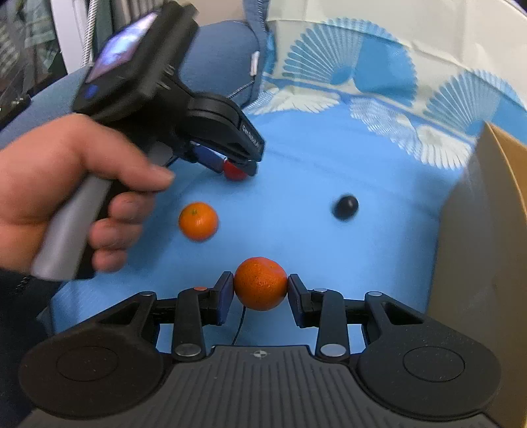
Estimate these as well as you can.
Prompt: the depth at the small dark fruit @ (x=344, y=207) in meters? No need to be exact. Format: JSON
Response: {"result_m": 0.24}

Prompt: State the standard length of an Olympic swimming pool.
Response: An Olympic swimming pool is 50 metres long.

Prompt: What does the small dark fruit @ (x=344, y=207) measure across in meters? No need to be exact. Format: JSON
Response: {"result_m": 0.03}

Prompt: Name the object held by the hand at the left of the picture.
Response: It is a black and grey handheld device with a pistol-style grip.

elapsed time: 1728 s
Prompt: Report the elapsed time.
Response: The elapsed time is 1728 seconds.

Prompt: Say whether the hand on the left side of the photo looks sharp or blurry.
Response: The hand on the left looks blurry.

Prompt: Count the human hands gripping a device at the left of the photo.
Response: There is one hand gripping a device there.

